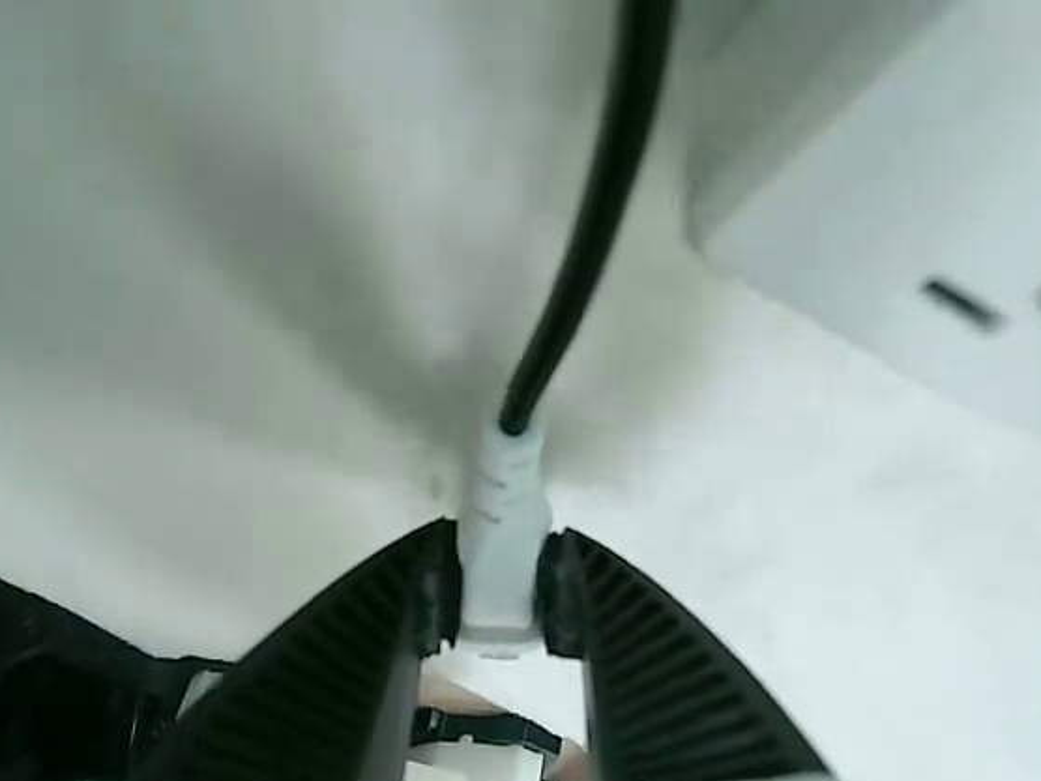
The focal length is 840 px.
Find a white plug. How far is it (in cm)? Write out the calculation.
Position in the image: (498, 512)
Opposite edges: (460, 533), (544, 539)
Size in the image = sqrt((544 - 460)**2 + (539 - 533)**2) = 84 px
True size ~ 1.2 cm
Distance from the camera = focal length * true size / size in the image = 840 * 1.2 / 84 = 12.0 cm
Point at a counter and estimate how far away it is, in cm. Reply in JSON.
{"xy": [148, 225], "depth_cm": 9.6}
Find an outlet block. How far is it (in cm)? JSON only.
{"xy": [935, 225], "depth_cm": 5.7}
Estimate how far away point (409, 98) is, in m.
0.078
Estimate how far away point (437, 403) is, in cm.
11.5
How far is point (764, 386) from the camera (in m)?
0.102
